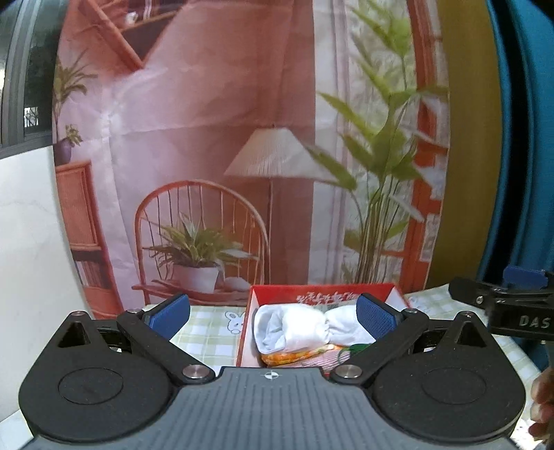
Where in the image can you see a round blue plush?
not in the image
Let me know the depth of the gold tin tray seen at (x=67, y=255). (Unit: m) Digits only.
not in frame
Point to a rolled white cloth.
(x=305, y=329)
